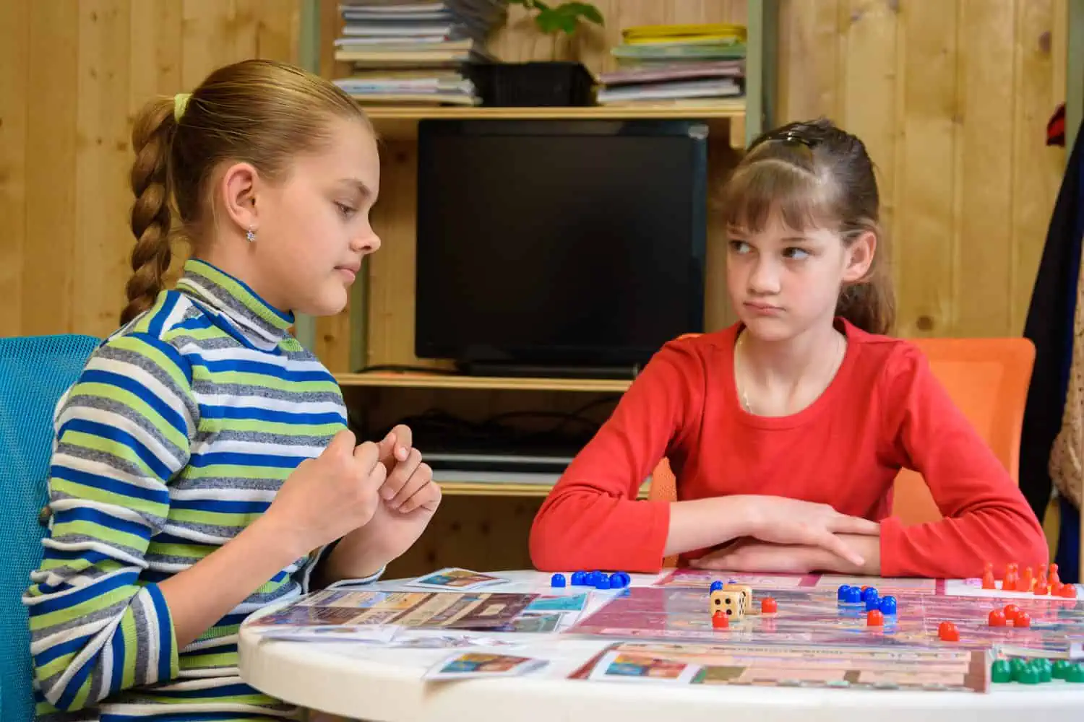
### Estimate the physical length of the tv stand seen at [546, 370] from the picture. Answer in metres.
0.29 meters.

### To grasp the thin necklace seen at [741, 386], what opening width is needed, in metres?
0.12 meters.

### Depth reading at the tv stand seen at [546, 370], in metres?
3.14 meters.

